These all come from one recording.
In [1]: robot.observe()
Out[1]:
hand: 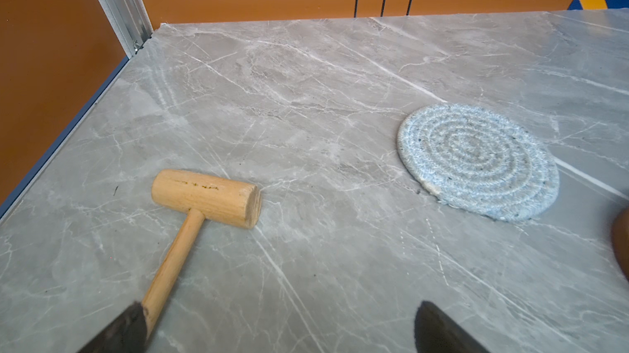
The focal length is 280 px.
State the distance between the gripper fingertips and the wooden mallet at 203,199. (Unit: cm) 10.4
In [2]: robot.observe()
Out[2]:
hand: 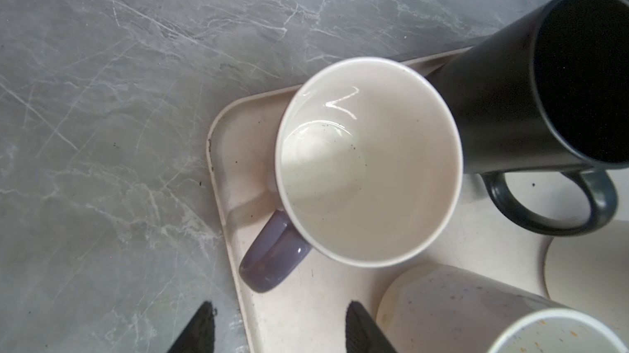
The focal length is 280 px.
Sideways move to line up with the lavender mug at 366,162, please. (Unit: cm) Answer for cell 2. 6.3 right
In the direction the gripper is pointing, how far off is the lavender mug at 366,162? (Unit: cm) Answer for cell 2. 12.2
